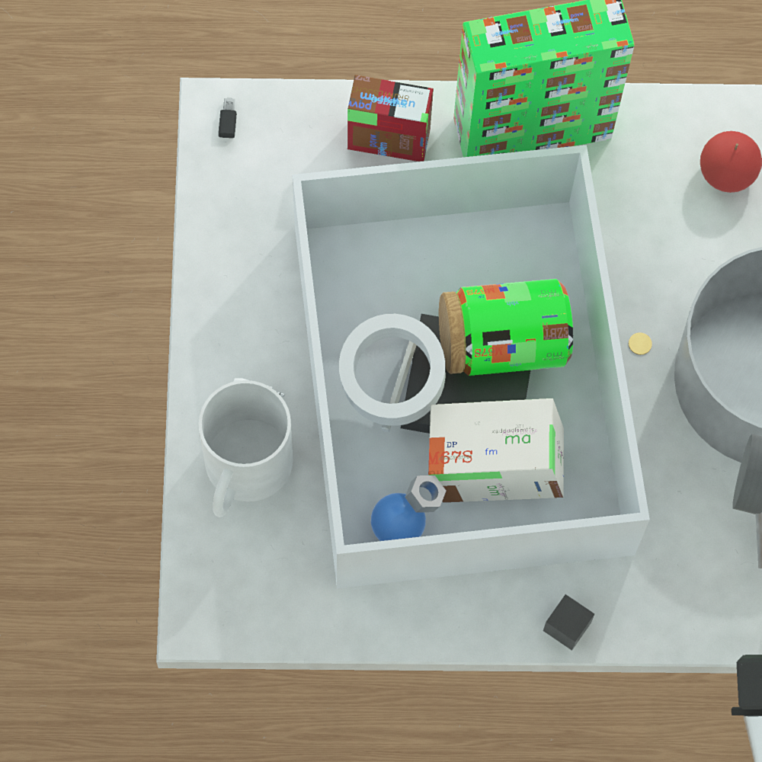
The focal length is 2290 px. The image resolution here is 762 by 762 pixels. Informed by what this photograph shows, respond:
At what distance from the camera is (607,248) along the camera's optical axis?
2.409 meters

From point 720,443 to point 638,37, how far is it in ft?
4.365

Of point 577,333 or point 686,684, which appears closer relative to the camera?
point 577,333

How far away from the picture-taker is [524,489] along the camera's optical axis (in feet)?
7.374

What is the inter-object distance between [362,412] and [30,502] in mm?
1079

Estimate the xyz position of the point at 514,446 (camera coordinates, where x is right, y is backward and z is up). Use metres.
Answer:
(0.130, -2.214, -0.064)

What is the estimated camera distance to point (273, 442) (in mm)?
2322

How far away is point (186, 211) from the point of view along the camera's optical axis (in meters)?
2.416

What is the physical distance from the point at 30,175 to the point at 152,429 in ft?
1.461

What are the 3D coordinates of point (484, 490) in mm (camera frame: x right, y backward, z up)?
(102, -2254, -108)

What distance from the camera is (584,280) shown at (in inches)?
93.64

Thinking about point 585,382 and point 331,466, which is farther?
point 585,382

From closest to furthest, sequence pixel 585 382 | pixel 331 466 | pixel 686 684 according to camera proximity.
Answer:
pixel 331 466, pixel 585 382, pixel 686 684

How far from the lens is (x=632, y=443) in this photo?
2.205m

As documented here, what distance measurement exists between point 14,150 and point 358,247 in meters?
1.158

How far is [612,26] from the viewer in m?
2.268

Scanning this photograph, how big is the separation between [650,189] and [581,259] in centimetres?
12.3

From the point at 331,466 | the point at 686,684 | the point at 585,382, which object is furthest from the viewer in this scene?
the point at 686,684

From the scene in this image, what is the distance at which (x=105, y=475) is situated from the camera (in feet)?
10.614

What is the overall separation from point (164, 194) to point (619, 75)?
1.213 metres

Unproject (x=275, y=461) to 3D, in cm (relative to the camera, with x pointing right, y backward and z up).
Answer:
(-10.3, -222.1, -7.8)

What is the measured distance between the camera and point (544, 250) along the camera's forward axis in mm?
2404
